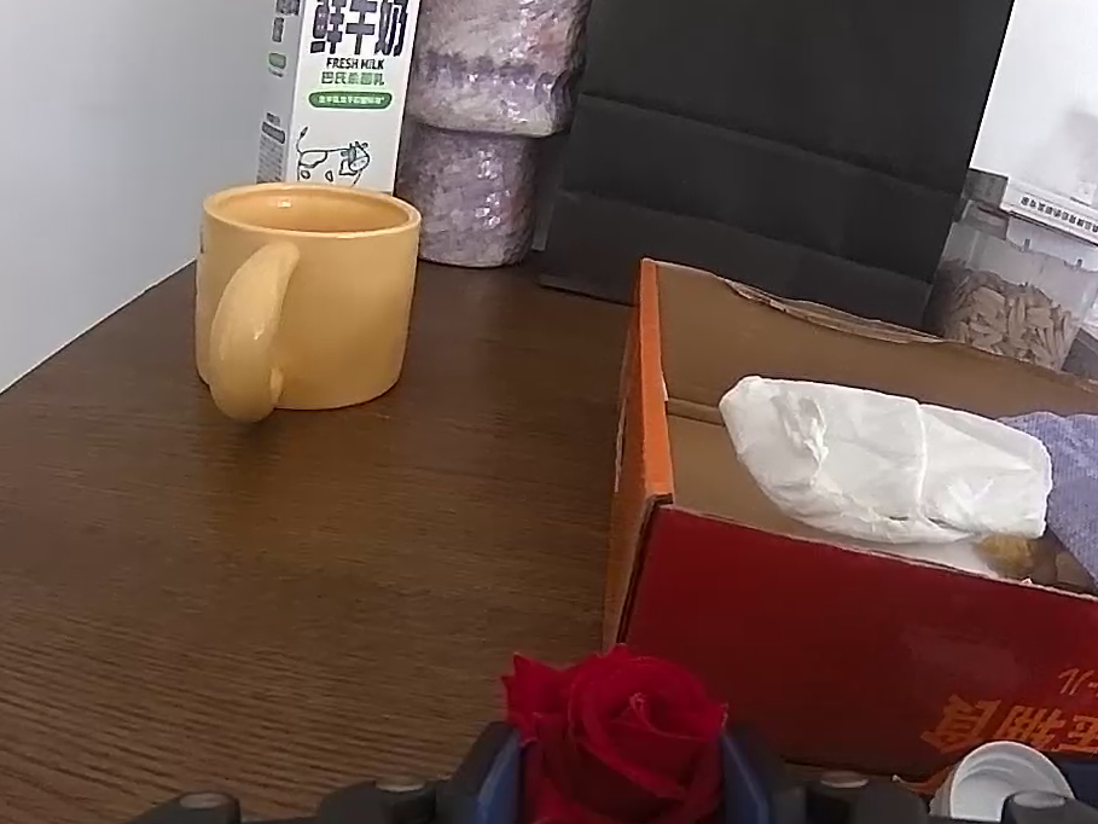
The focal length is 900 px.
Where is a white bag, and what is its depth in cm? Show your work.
Location: (884, 459)
Opposite edges: (731, 441), (1048, 505)
Size in the image = √((1048 − 731)² + (505 − 441)²) = 323 px
True size ≈ 10.3 cm
Distance from the camera = focal length × true size / size in the image = 900 × 10.3 / 323 = 28.7 cm
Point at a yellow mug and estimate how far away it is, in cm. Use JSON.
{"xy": [305, 296], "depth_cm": 32.2}
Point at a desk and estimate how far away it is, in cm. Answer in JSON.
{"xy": [87, 586], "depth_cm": 23.4}
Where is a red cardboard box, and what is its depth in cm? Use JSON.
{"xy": [993, 659], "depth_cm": 21.3}
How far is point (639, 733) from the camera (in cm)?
13.8
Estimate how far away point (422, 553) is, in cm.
28.7
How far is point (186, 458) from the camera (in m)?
0.306
